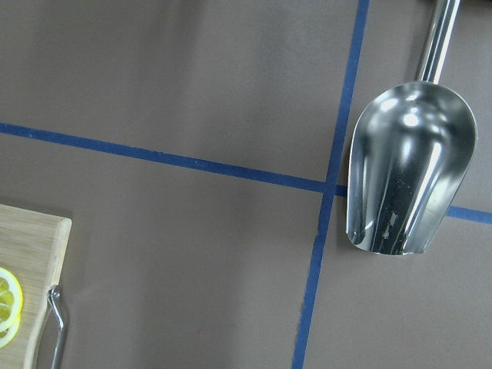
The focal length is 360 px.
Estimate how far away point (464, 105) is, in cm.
28.0
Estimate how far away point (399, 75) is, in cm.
33.0
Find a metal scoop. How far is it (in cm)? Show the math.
Location: (407, 170)
Opposite edges: (364, 109), (475, 146)
Size in pixels = √((475 − 364)² + (146 − 109)²) = 117 px
Actual size ≈ 9.2 cm
Distance from the camera = focal length × actual size ÷ size in pixels = 360 × 9.2 ÷ 117 = 28.3 cm
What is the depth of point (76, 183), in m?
0.338
